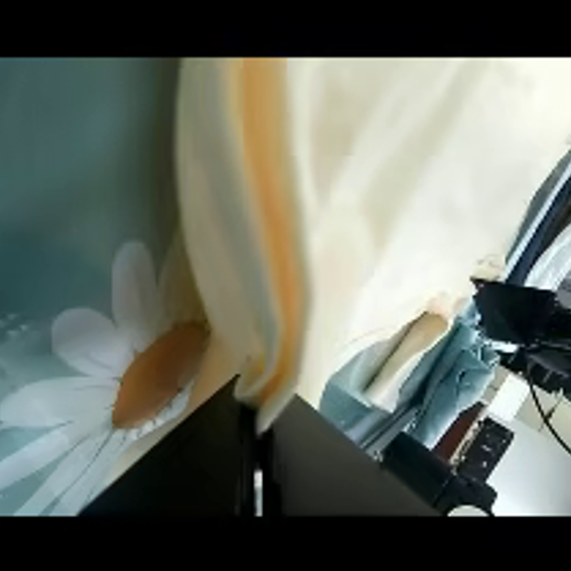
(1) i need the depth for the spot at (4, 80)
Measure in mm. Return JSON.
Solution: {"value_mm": 102}
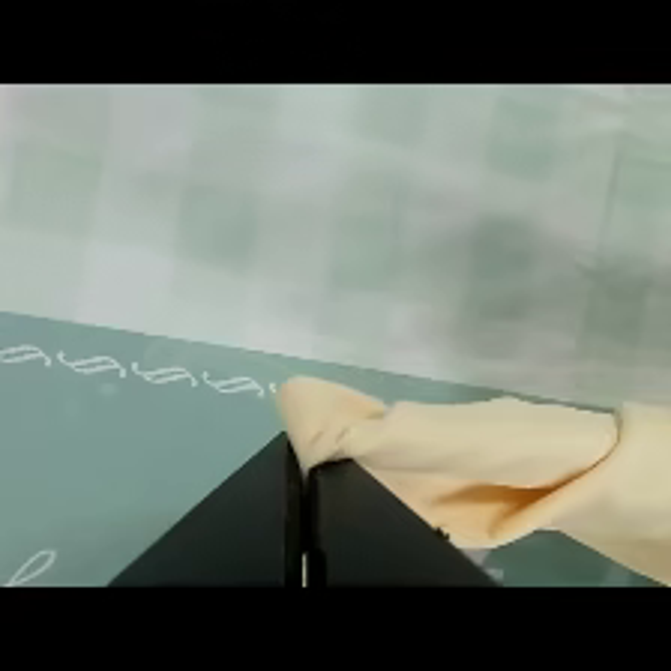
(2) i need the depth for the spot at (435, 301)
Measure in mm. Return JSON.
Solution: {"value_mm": 388}
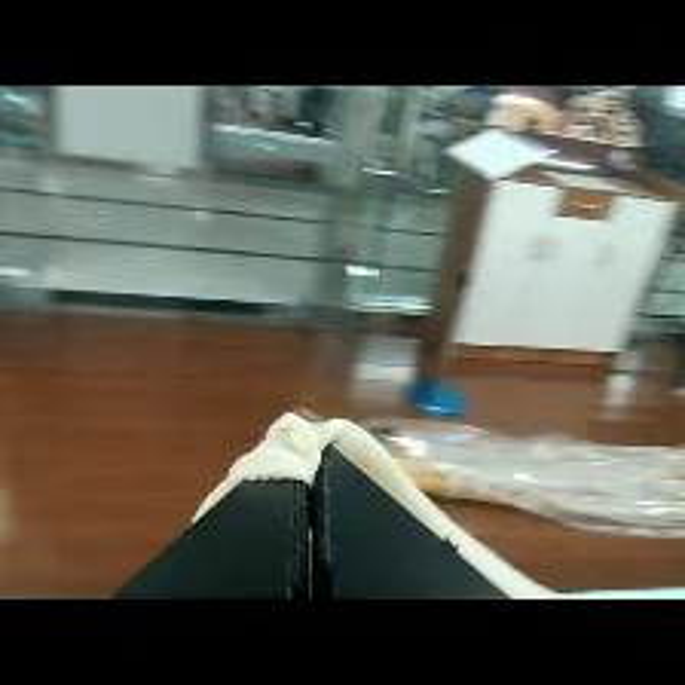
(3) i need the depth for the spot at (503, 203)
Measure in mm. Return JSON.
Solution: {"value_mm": 2106}
